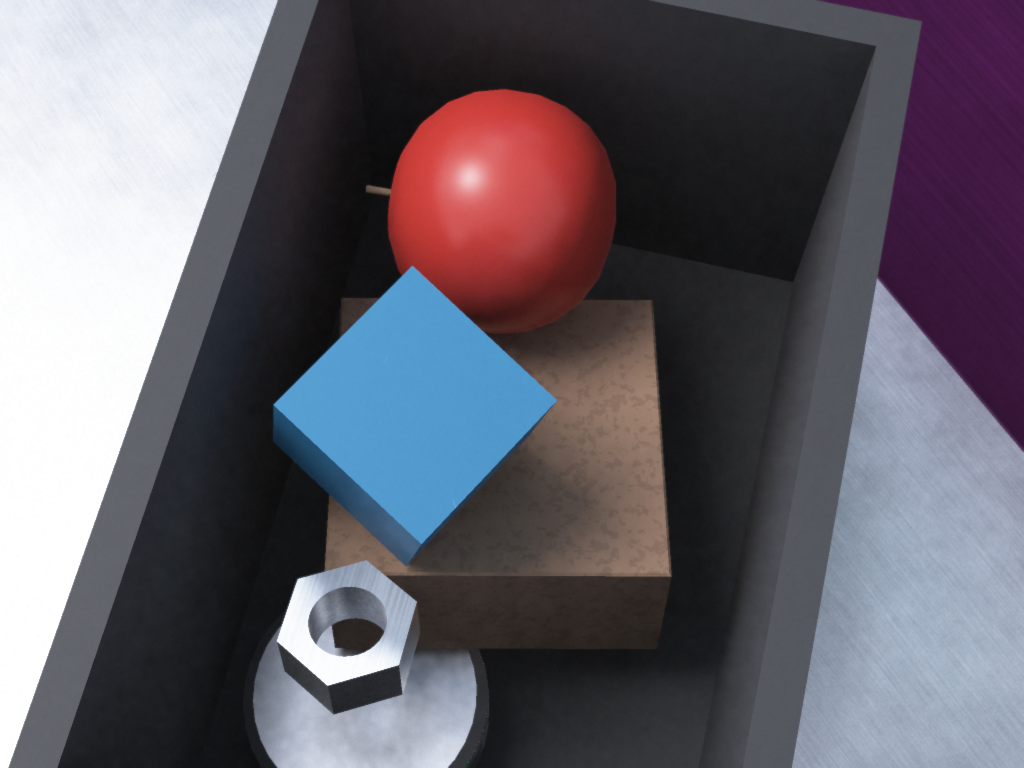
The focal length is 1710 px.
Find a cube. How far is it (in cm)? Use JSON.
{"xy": [408, 415], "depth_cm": 49.9}
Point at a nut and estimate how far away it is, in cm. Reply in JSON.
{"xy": [338, 604], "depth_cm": 54.2}
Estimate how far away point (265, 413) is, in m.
0.60
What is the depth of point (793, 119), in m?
0.59
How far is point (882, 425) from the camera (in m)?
0.67
